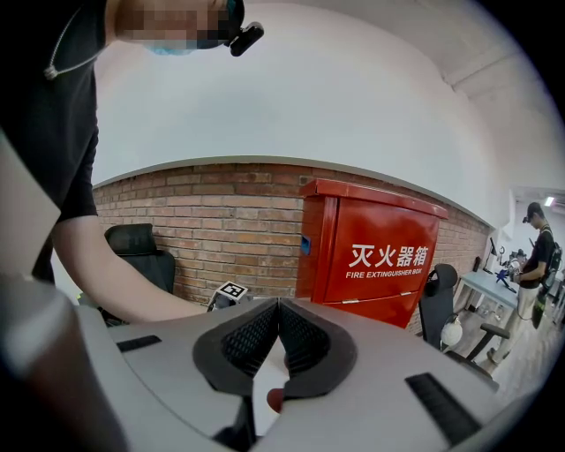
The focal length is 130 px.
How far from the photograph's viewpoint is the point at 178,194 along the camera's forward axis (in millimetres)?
607

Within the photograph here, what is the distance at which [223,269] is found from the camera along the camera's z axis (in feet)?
2.183

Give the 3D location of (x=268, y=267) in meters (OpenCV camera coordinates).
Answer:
(-0.068, 0.195, 0.666)

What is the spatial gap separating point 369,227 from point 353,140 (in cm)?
45.0

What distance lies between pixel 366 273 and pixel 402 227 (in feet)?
0.382

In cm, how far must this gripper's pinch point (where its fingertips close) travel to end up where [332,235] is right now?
14.9

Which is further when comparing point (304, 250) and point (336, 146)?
point (336, 146)

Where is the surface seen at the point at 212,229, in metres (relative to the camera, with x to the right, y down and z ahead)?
(-0.355, 0.001, 0.636)

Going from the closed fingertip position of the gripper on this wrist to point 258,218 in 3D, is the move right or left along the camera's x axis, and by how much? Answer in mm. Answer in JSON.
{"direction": "left", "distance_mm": 108}

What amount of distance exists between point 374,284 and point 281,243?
0.464 metres

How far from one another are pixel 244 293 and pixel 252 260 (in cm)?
35.2

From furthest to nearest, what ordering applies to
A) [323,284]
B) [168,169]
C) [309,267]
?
[168,169] → [309,267] → [323,284]

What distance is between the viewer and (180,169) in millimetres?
586

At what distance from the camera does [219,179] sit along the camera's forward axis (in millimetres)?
602

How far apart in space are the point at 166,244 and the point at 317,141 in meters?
0.942

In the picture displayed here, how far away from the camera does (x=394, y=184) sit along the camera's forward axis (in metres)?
0.564

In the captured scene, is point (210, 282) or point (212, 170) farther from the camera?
point (210, 282)

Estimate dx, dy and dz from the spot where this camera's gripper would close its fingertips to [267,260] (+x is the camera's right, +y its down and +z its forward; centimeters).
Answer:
(-6.9, 10.8, 55.5)

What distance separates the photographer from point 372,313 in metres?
0.243

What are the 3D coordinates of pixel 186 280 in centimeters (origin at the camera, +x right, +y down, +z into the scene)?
(-57.1, 30.8, 67.4)

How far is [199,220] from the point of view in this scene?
62.8 cm

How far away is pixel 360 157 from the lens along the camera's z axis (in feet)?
1.512

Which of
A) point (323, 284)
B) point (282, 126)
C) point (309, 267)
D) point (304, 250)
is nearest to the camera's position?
point (323, 284)

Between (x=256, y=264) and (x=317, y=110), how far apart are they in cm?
75.3

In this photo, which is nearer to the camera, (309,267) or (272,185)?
(309,267)

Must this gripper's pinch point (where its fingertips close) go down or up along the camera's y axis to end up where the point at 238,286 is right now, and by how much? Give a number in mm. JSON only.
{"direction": "down", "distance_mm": 104}

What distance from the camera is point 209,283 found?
2.220 ft
